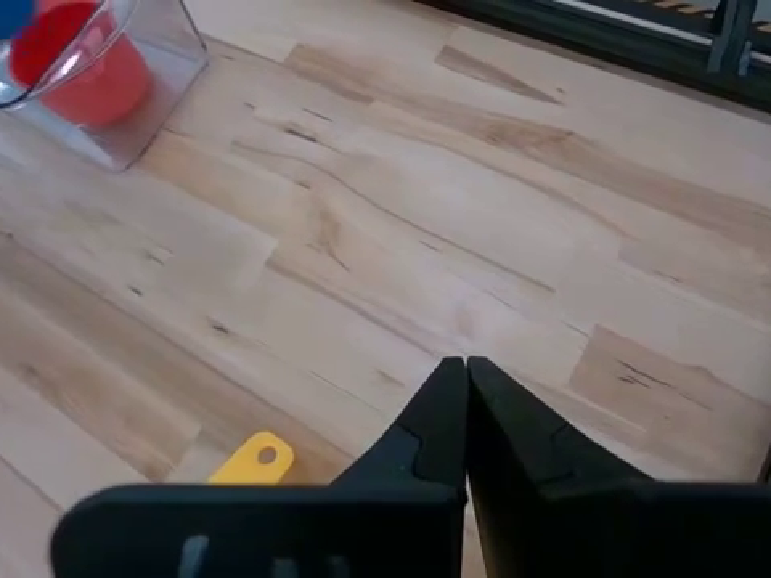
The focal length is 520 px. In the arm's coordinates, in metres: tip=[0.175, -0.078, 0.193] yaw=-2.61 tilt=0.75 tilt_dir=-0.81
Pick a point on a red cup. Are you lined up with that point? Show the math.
Red cup: pixel (95, 98)
Where the gripper would land, going straight down: (510, 452)
Gap right in the image ≈ -0.288 m
Gap up in the image ≈ 0.254 m
Image right, in the arm's axes = (cos(yaw), sin(yaw)) = (cos(-2.61), sin(-2.61)) = (-0.862, -0.507)
Image up, in the arm's axes = (-sin(yaw), cos(yaw)) = (0.507, -0.862)
Move = gap right * image right + gap up * image up = -0.288 * (-0.862, -0.507) + 0.254 * (0.507, -0.862) = (0.377, -0.073) m
New position = tip + move = (0.175, -0.078) + (0.377, -0.073) = (0.552, -0.151) m
Distance to move = sqrt(0.377^2 + (-0.073)^2) = 0.384 m
Lined up (within 0.02 m)? 0.384 >= 0.02, so no
